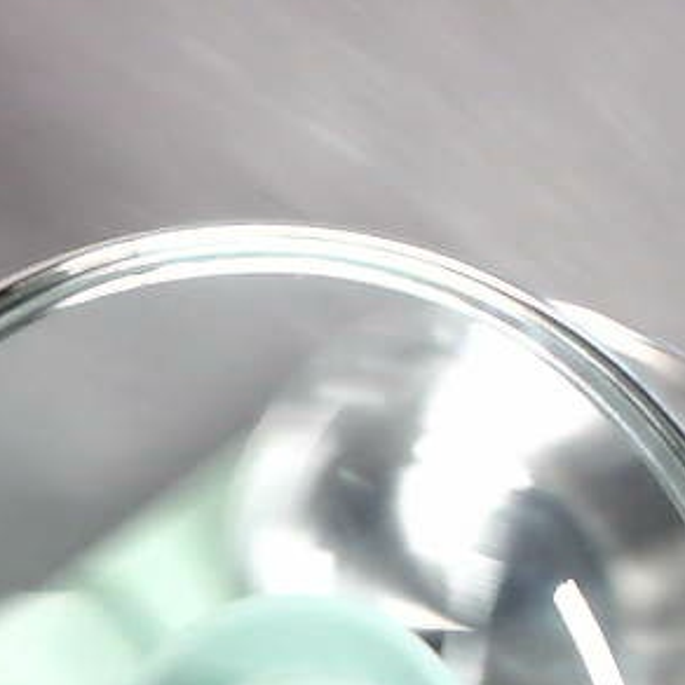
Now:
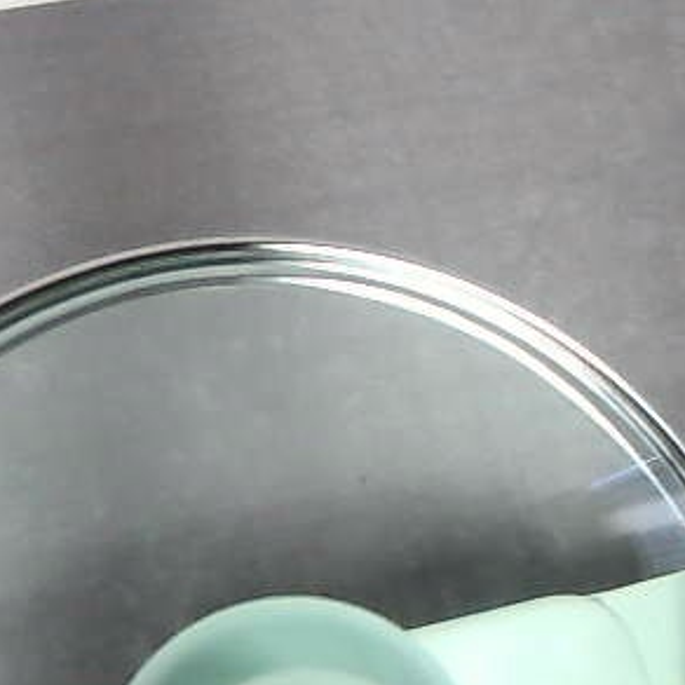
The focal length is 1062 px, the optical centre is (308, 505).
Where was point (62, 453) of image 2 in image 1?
out of view
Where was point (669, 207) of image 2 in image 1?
[91, 61]
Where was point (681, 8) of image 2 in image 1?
out of view
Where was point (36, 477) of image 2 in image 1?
out of view
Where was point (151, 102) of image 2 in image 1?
out of view
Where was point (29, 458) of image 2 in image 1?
out of view
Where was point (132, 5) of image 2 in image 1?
out of view
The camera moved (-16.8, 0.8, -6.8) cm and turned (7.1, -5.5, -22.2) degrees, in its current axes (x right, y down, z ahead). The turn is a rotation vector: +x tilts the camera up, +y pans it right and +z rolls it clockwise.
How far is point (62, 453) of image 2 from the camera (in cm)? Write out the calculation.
Same point in image 1: out of view, so can't triangulate
Depth by eye ≈ 44.1 cm
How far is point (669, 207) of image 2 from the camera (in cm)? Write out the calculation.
Same point in image 1: (91, 61)
Lens distortion: small
Without the rotation = (91, 61) rotated by (-7.1, 5.5, 22.2) degrees = (349, 182)
Parallax in x = 349 - 669 = -320 px
Pixels from centre = 349 - 308 = 41 px
Depth = (focal length × move right - pixels from centre × move ahead) / parallax = (1062 × (-16.8) - 41 × (-6.8)) / (-320) = (-17841.6 - (-278.8)) / (-320) = -17562.8 / (-320) = 54.9 cm
